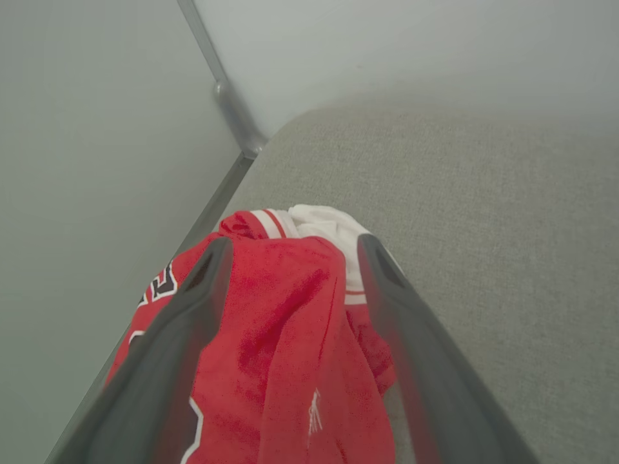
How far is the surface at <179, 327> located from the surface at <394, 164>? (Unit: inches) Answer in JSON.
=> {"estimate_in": 12}
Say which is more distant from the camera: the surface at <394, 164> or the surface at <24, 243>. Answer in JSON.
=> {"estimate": "surface at <24, 243>"}
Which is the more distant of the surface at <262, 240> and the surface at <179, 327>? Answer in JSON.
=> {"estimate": "surface at <262, 240>"}
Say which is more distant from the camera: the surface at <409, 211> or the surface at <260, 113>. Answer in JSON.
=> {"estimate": "surface at <260, 113>"}
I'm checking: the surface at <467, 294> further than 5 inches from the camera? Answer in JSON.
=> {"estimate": true}
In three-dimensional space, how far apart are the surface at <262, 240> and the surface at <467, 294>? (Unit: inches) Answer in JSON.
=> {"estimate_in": 6}
